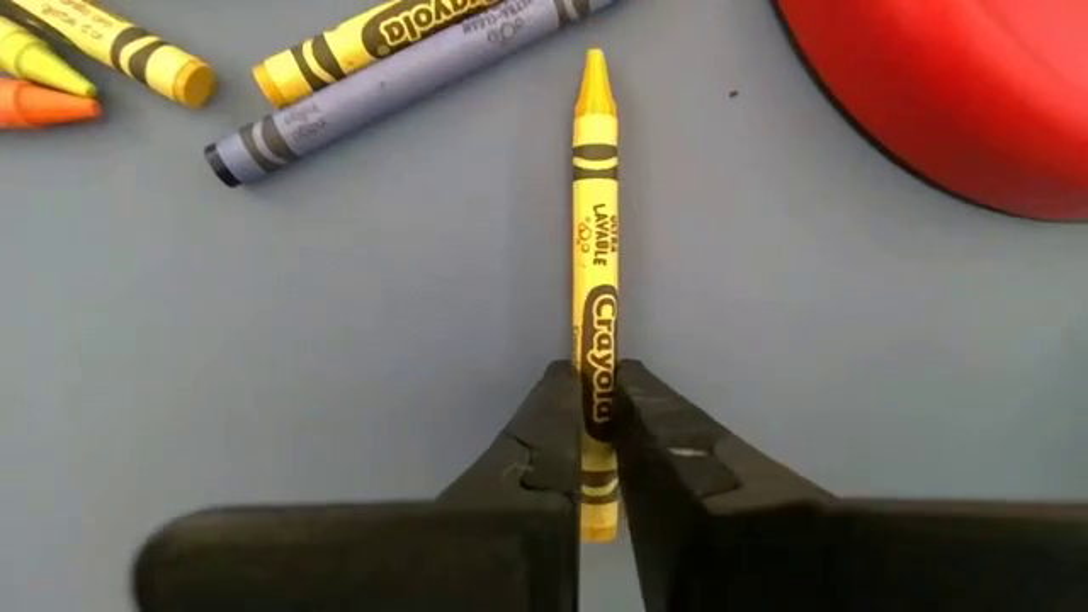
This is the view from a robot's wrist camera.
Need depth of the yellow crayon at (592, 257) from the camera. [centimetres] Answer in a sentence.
The yellow crayon at (592, 257) has a depth from the camera of 9.4 cm.
